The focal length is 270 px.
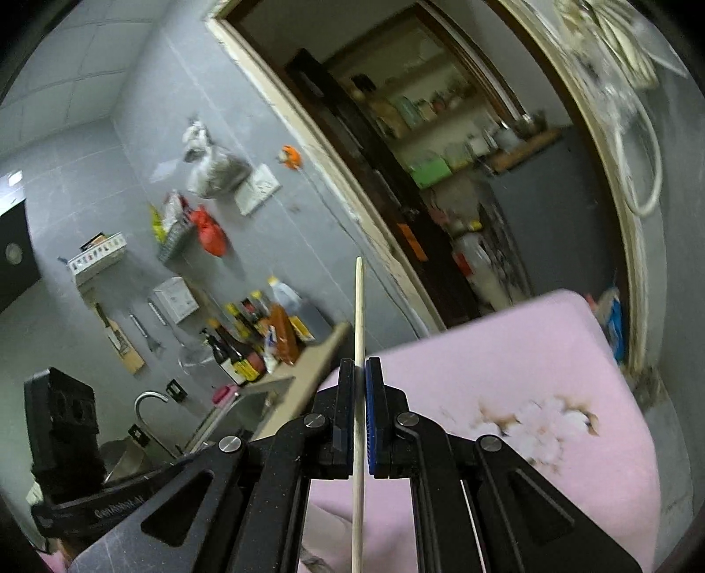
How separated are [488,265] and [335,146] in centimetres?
120.5

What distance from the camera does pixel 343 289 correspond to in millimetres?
830

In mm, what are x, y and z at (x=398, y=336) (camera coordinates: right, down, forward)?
(141, 125, 854)

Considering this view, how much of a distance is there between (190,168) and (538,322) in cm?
110.2

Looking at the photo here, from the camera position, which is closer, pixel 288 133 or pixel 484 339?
pixel 484 339

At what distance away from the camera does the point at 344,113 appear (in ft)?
4.190

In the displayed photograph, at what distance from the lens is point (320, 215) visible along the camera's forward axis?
0.729 meters

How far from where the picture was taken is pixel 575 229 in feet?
2.603

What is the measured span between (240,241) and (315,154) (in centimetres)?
40.4

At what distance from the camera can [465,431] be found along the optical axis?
0.304 metres

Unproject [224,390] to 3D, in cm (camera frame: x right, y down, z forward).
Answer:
(-50.1, 35.9, 91.8)

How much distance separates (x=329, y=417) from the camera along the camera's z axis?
85 millimetres

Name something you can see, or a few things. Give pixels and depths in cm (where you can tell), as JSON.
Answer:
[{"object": "pale wooden chopstick", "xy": [359, 308]}, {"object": "pink table", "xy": [528, 352], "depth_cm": 33.0}]

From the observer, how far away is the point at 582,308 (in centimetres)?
30.8

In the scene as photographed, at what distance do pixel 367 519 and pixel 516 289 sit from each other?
1.683 metres

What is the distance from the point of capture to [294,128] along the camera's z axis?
621 mm

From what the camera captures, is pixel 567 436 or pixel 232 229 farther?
pixel 232 229

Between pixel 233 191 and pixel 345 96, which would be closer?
pixel 233 191
